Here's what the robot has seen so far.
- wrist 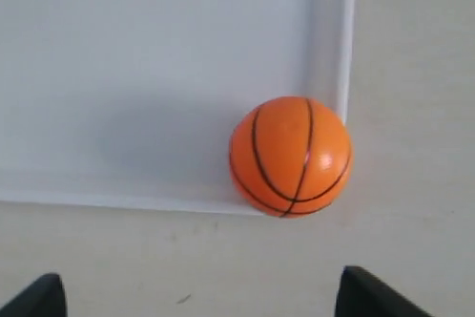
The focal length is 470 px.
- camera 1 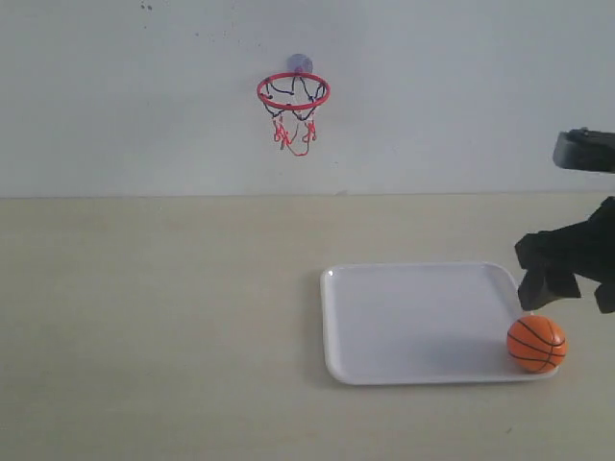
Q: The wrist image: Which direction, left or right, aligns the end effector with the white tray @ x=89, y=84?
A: left
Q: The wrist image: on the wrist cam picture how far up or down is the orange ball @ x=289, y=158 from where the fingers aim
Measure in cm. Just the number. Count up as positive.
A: 1.0
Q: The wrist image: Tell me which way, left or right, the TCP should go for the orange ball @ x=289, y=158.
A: right
